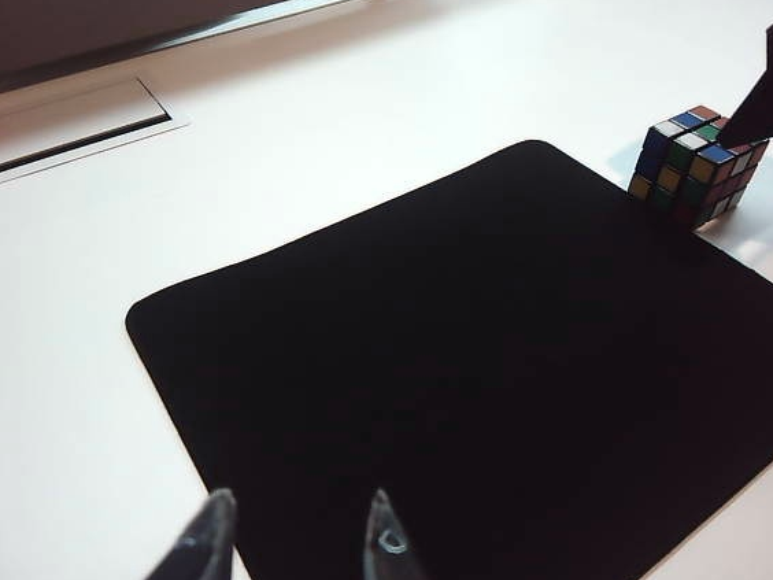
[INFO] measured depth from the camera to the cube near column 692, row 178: 43.3 centimeters
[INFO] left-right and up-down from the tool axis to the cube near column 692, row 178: 23.5 centimeters to the right; 7.6 centimeters down
